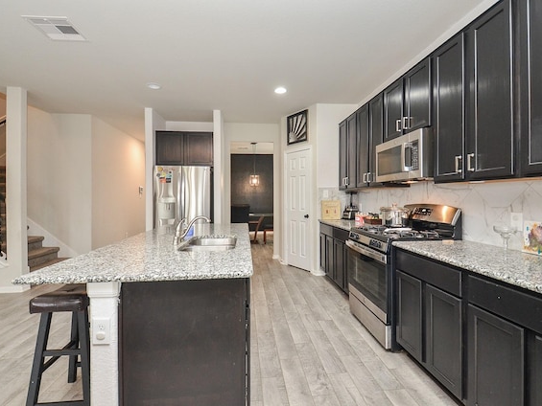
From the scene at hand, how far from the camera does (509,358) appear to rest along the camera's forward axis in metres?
1.36

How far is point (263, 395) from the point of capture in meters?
1.89

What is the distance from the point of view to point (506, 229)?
1.89 m

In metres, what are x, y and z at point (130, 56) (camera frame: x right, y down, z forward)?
(-1.45, -1.51, 3.16)

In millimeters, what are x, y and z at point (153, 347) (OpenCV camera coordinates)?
(-556, 687, 1452)

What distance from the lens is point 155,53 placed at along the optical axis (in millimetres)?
3068

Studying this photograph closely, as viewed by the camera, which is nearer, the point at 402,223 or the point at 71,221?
the point at 402,223

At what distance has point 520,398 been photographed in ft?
4.28

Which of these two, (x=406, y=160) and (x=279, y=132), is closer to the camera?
(x=406, y=160)

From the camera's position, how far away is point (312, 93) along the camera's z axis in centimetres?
431

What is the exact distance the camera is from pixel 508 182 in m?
2.05

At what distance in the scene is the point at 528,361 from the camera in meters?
1.28

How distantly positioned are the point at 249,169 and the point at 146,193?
560 centimetres

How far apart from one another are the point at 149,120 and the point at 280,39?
3183 mm

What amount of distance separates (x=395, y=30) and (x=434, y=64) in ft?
1.83

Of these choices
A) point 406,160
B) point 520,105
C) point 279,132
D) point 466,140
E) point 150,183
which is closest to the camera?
point 520,105

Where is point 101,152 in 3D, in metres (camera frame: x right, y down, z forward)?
(-3.33, -0.99, 6.00)

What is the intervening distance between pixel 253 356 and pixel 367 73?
10.7ft

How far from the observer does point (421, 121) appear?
2.51m

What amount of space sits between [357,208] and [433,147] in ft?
7.87

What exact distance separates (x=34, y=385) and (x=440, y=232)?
2.92m

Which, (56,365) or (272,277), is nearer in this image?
(56,365)

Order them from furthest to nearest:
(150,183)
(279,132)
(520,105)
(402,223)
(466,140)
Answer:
(279,132) > (150,183) > (402,223) > (466,140) > (520,105)
